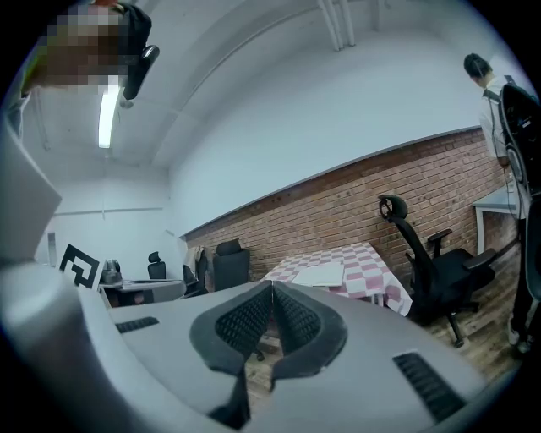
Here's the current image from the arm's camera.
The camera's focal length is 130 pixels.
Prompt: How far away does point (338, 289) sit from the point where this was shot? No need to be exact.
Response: ~0.5 meters

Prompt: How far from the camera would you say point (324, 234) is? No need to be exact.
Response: ~1.1 meters

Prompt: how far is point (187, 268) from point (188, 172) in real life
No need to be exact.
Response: ~1.6 meters

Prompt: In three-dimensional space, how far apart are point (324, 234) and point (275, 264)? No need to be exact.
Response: ~0.6 meters

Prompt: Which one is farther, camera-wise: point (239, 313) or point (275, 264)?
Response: point (275, 264)

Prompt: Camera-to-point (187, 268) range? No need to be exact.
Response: ~1.6 meters

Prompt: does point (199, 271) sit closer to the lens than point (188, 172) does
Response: yes

